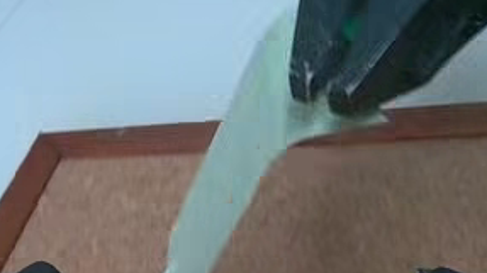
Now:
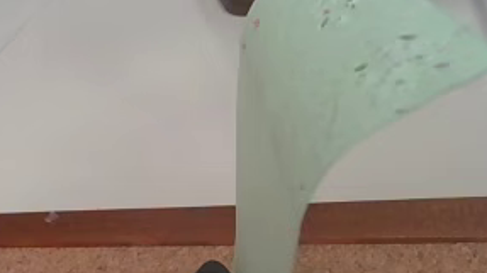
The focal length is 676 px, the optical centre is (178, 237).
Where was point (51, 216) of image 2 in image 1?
[122, 131]
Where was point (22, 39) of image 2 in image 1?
out of view
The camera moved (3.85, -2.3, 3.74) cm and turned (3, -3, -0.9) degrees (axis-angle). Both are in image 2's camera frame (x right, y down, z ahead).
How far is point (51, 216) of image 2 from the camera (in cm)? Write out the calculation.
In image 1: (122, 131)
Lens distortion: small
Without the rotation = (122, 131) rotated by (-3, 3, 0.9) degrees = (159, 167)
Disparity in x = 159 - 51 = 108 px
Pixels from centre = 159 - 178 = -19 px
Depth = (focal length × move right - pixels from centre × move ahead) / disparity = (676 × 3.85 - (-19) × 3.74) / 108 = (2602.6 - (-71.06)) / 108 = 2673.66 / 108 = 24.8 cm
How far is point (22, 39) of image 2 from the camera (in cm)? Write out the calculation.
In image 1: out of view, so can't triangulate
Depth by eye ≈ 44.3 cm
